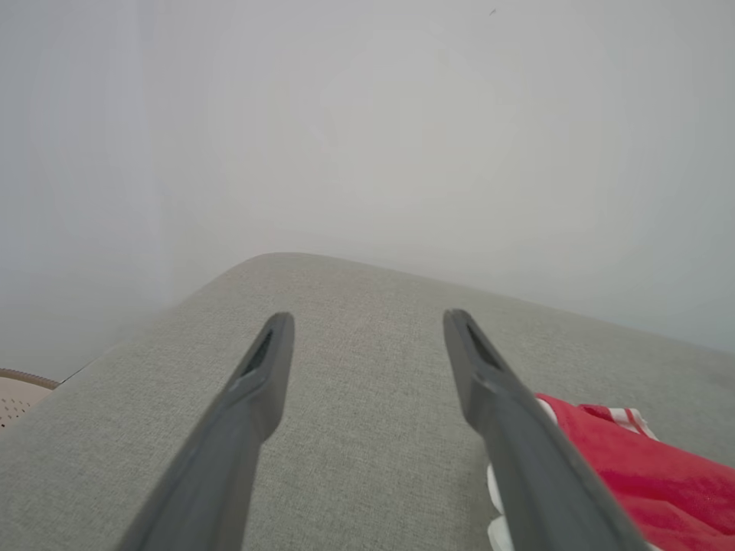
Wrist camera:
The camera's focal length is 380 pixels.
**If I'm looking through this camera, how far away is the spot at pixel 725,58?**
443 millimeters

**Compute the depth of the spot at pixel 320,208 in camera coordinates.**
665 millimeters

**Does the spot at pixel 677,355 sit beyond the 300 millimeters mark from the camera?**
Yes

